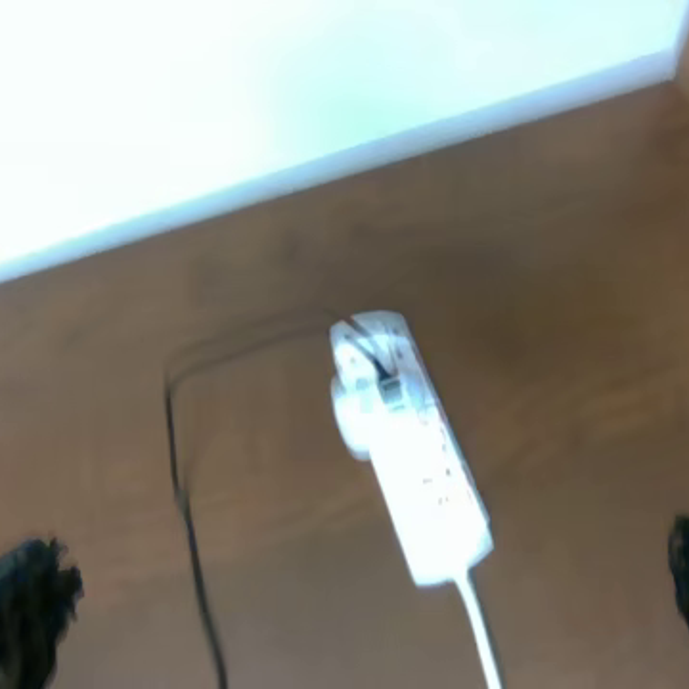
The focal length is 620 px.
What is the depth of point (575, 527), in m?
0.47
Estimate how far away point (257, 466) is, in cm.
51.8
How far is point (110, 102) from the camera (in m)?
0.52
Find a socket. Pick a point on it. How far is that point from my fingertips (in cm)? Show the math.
Where the fingertips would meet: at (346, 569), depth ≈ 9.5 cm
Socket: at (400, 450), depth ≈ 48.1 cm
Ahead = object depth − fingertip depth = 48.1 − 9.5 = 38.6 cm
Right of the fingertips ≈ 4.1 cm
Down from the fingertips ≈ 5.0 cm
Straight-line distance = √(ahead² + right² + down²) = √(38.6² + 4.1² + 5.0²) = 39.1 cm
